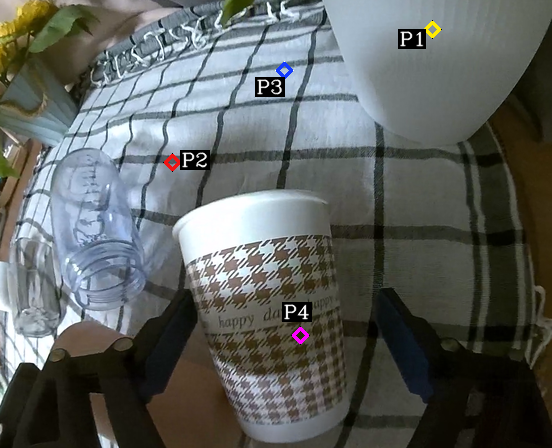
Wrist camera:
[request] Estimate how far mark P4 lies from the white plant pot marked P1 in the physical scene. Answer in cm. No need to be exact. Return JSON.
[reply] {"value_cm": 12}
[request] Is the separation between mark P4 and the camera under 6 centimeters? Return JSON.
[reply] {"value": false}
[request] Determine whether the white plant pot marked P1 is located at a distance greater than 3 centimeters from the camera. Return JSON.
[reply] {"value": true}
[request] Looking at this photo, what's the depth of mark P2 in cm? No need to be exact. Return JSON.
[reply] {"value_cm": 20}
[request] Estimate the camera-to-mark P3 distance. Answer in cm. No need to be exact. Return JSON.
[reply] {"value_cm": 20}
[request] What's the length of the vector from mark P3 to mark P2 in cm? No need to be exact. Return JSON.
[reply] {"value_cm": 13}
